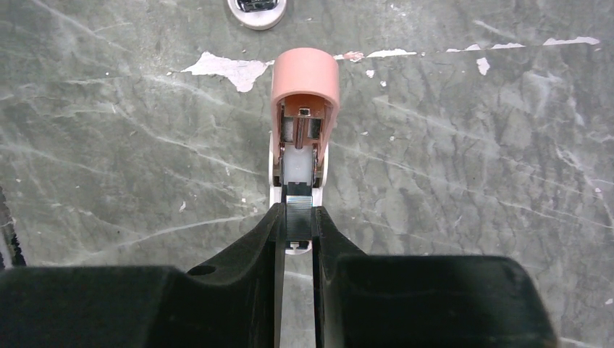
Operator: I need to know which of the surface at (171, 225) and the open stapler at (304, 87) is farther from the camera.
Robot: the surface at (171, 225)
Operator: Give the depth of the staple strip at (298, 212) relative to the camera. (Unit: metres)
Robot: 0.149 m
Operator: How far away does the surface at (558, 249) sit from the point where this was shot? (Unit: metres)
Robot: 0.191 m
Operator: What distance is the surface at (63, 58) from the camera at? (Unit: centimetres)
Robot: 14.9 cm
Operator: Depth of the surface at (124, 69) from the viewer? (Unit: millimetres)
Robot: 152 mm
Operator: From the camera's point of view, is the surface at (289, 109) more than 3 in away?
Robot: yes
